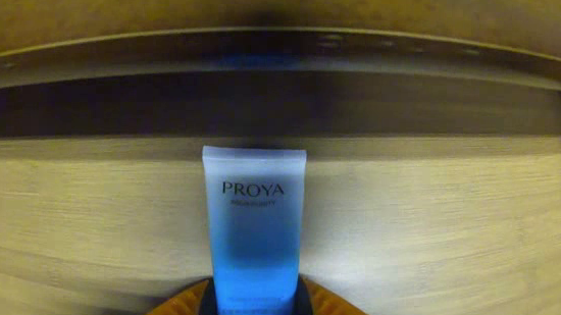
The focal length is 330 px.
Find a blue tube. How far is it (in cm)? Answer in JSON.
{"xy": [253, 176], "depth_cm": 10.6}
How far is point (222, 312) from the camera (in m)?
0.115
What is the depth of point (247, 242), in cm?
11.1
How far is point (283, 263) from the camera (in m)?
0.112
